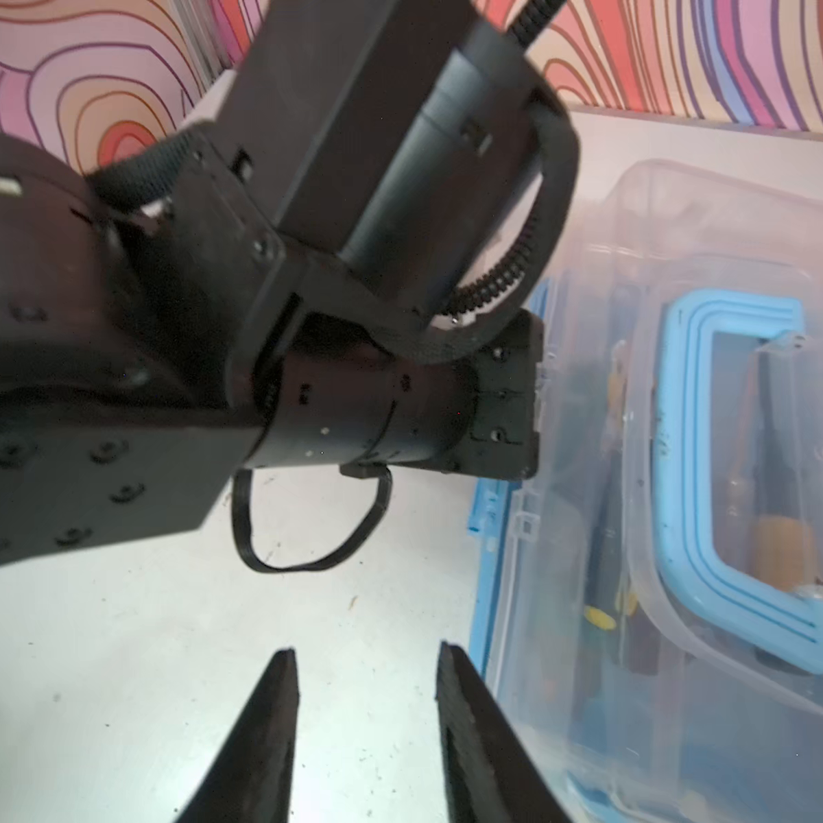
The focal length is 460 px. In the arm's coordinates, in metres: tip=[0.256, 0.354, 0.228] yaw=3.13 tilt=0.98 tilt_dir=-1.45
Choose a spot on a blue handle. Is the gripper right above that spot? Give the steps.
Blue handle: pixel (781, 621)
Going straight down, the gripper lands at: (427, 678)
Gap right in the picture ≈ 0.137 m
Gap up in the picture ≈ 0.015 m
Picture right, in the arm's axes = (cos(yaw), sin(yaw)) = (cos(3.13), sin(3.13)) = (-1.000, 0.012)
Picture up, in the arm's axes = (-sin(yaw), cos(yaw)) = (-0.012, -1.000)
Move = gap right × picture right + gap up × picture up = 0.137 × (-1.000, 0.012) + 0.015 × (-0.012, -1.000) = (-0.137, -0.013) m
Goal = tip + move = (0.256, 0.354) + (-0.137, -0.013) = (0.119, 0.341) m
Length of the move = √((-0.137)² + (-0.013)²) = 0.138 m
Lined up (within 0.02 m)? 0.138 ≥ 0.02, so no
